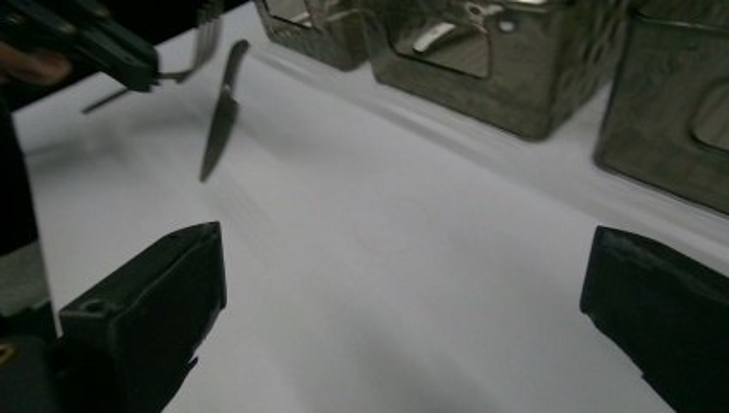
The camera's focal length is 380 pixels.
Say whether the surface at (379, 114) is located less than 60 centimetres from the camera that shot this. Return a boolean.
true
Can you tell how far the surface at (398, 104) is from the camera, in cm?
27.3 centimetres
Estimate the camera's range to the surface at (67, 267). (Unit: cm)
23.8 centimetres
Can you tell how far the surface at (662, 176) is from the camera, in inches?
6.7 inches
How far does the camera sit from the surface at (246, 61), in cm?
38.9 centimetres
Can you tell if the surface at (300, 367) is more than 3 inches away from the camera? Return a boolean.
true
